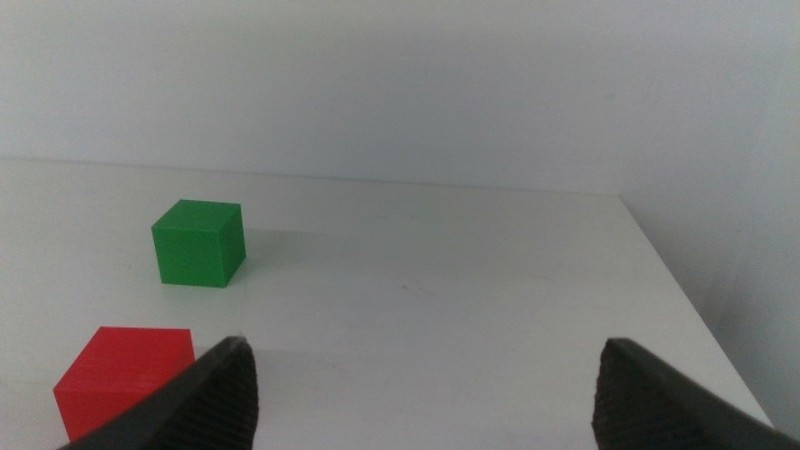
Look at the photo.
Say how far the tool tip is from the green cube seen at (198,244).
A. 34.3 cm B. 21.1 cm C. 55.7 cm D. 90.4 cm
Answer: A. 34.3 cm
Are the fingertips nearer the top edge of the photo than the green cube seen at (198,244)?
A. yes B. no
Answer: B. no
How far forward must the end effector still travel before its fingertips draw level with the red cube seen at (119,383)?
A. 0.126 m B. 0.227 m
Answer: A. 0.126 m
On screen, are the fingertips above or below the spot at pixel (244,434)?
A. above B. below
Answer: A. above
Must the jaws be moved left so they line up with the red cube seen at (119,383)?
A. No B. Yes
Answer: B. Yes
